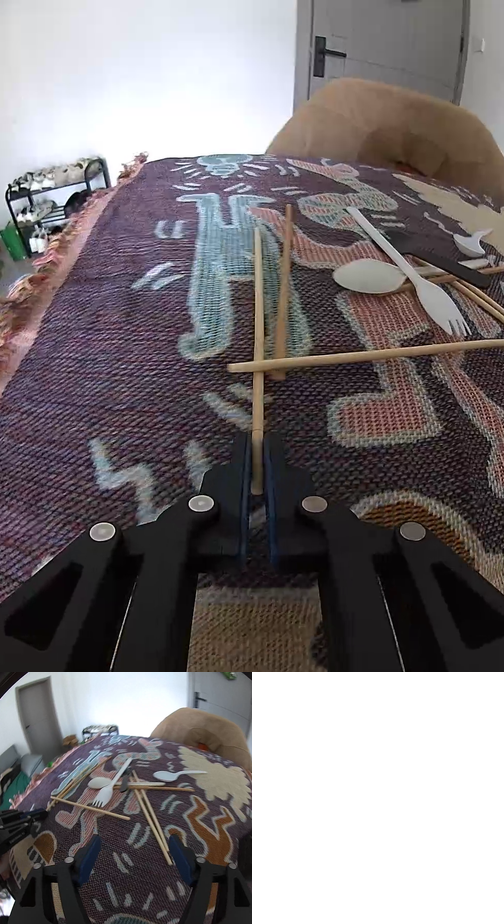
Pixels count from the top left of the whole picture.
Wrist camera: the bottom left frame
- So how far away from us is point (147, 781) in this picture in inches? Tell me briefly.
- The distance between the lens and point (147, 781) is 9.6 in.
- So how far away from us is point (109, 825) in this picture in inches? Tell me briefly.
- The distance between the lens and point (109, 825) is 7.1 in.
- So how far away from us is point (202, 853) in this picture in inches? Tell me briefly.
- The distance between the lens and point (202, 853) is 5.1 in.
- So how far away from us is point (78, 736) in this picture in inches? Tell me briefly.
- The distance between the lens and point (78, 736) is 87.3 in.
- So how far away from us is point (228, 769) in this picture in inches? Tell me briefly.
- The distance between the lens and point (228, 769) is 10.5 in.
- So how far away from us is point (142, 842) in this picture in inches? Tell me briefly.
- The distance between the lens and point (142, 842) is 6.1 in.
- Next, the distance between point (196, 824) and point (142, 842). Give it in inches. Tell me briefly.
- As the crow flies, point (196, 824) to point (142, 842) is 3.6 in.
